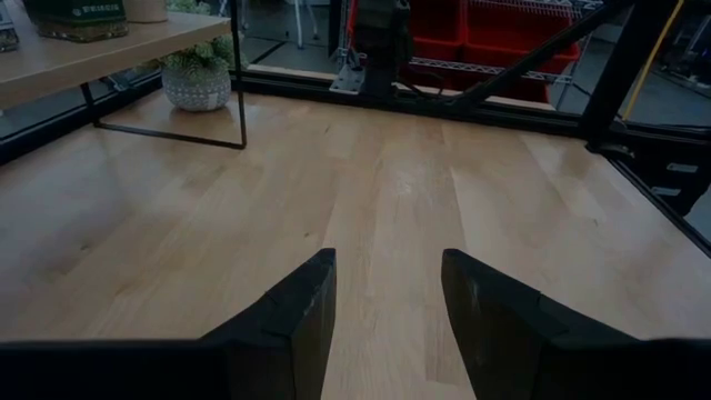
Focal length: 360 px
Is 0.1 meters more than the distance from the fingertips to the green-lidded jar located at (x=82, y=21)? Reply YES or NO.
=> NO.
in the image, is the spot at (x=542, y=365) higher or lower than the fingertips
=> Lower.
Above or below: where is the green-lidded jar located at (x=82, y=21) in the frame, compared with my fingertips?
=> Above.
